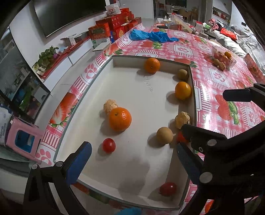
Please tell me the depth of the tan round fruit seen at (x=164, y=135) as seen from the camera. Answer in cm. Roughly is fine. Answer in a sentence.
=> The tan round fruit seen at (x=164, y=135) has a depth from the camera of 14 cm.
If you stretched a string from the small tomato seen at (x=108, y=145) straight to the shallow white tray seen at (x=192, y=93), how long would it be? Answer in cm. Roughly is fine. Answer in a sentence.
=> As the crow flies, the small tomato seen at (x=108, y=145) to the shallow white tray seen at (x=192, y=93) is 17 cm.
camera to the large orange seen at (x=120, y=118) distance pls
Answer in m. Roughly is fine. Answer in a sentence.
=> Seen from the camera, the large orange seen at (x=120, y=118) lies at a depth of 0.15 m.
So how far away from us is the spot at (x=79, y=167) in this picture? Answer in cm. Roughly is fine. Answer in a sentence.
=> In this image, the depth of the spot at (x=79, y=167) is roughly 7 cm.
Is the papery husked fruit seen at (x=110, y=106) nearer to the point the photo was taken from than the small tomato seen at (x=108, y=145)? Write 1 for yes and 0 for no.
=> 0
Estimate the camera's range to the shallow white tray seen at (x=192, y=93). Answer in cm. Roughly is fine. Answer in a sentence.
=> In camera coordinates, the shallow white tray seen at (x=192, y=93) has a depth of 17 cm.
